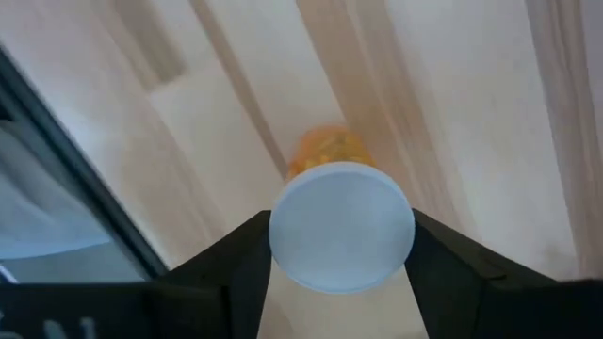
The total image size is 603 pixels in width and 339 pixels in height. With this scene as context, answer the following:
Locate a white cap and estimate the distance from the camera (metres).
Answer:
[341, 221], 0.092 metres

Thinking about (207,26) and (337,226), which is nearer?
(337,226)

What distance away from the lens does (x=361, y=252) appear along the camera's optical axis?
0.315 feet

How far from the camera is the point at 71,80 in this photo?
0.510 ft

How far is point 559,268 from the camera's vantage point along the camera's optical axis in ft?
0.582

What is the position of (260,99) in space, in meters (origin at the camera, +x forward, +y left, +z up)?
(0.153, 0.022, 0.036)

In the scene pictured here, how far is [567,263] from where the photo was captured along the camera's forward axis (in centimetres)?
17.6

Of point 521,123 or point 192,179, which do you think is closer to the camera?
point 521,123

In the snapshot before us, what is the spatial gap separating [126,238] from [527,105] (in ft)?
0.773

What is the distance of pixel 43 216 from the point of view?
19.0 cm

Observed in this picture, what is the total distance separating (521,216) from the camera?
0.167 m

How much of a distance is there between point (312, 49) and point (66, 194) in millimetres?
168

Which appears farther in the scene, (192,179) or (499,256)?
(192,179)

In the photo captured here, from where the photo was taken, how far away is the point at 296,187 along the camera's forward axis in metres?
0.089

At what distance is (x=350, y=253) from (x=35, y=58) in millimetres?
180

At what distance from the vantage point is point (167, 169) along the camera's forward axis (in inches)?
6.74

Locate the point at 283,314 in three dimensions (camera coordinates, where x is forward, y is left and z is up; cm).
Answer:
(20.7, 1.5, -9.8)

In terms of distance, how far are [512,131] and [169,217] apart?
0.633 ft
